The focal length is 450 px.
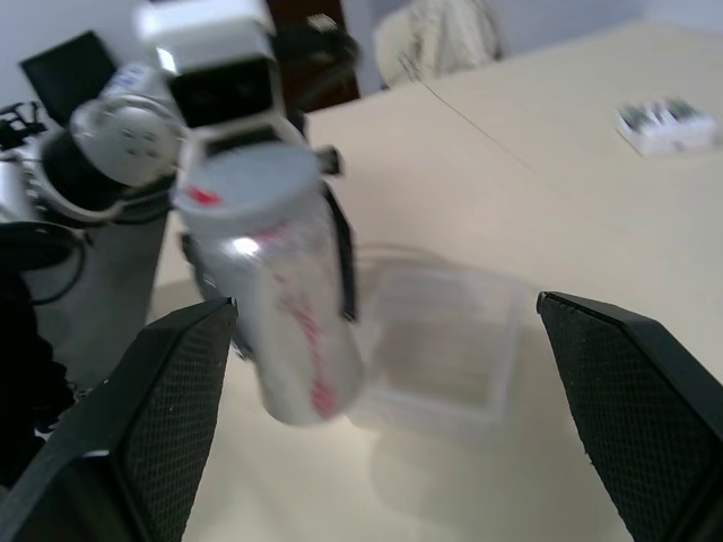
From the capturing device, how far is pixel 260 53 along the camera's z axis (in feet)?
0.529

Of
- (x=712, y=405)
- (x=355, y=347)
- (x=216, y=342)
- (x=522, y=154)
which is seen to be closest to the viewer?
(x=712, y=405)

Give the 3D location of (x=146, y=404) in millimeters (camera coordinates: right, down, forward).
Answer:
(-28, 18, 60)

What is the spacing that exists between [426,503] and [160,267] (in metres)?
0.337

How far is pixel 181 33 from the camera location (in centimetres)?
15.2

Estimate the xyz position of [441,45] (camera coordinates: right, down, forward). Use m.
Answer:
(0.238, -0.621, 1.231)

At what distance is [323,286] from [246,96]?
3.37 inches

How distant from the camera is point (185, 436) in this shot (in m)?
0.072

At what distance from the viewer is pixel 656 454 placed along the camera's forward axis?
6.4 centimetres

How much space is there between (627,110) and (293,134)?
0.420 m

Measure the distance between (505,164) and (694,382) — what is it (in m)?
0.439

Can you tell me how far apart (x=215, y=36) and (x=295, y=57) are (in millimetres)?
36

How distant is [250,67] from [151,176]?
151 millimetres

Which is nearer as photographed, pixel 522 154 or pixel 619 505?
pixel 619 505

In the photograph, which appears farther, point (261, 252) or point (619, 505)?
point (261, 252)

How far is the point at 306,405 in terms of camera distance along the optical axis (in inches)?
6.93

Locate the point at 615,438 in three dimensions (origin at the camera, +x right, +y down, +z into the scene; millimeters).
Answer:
(43, 28, 73)

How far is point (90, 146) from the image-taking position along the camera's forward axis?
260mm

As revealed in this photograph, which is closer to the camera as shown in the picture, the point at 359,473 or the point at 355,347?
the point at 355,347

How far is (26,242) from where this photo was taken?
294mm

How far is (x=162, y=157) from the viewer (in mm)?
269

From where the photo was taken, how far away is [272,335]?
0.156m

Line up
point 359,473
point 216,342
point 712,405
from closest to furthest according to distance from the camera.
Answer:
point 712,405 → point 216,342 → point 359,473
